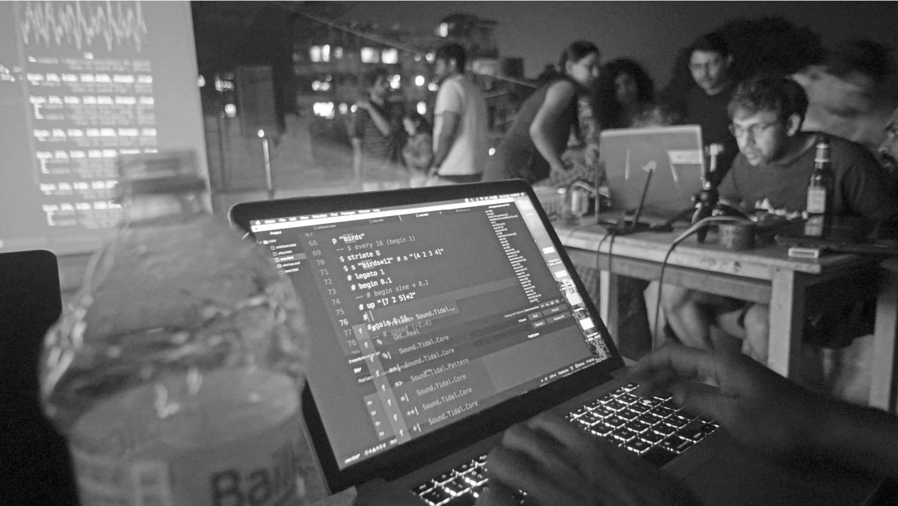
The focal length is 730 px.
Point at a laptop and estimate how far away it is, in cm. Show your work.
Position in the image: (655, 163)
Edges: (604, 167), (701, 169)
Size in pixels = √((701 - 604)² + (169 - 167)²) = 97 px
Actual size ≈ 27.6 cm
Depth = focal length × actual size / size in pixels = 730 × 27.6 / 97 = 207.7 cm
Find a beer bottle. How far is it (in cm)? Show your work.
Position in the image: (820, 191)
Edges: (816, 235), (824, 136)
Size in pixels = √((824 - 816)² + (235 - 136)²) = 99 px
Actual size ≈ 25.5 cm
Depth = focal length × actual size / size in pixels = 730 × 25.5 / 99 = 188.0 cm
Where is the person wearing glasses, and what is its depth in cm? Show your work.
Position in the image: (546, 121)
Edges: (503, 179), (594, 44)
Size in pixels = √((594 - 503)² + (179 - 44)²) = 163 px
Actual size ≈ 77.0 cm
Depth = focal length × actual size / size in pixels = 730 × 77.0 / 163 = 344.8 cm
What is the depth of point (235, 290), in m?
1.092
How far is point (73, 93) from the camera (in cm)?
280.2
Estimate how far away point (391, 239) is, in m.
1.040
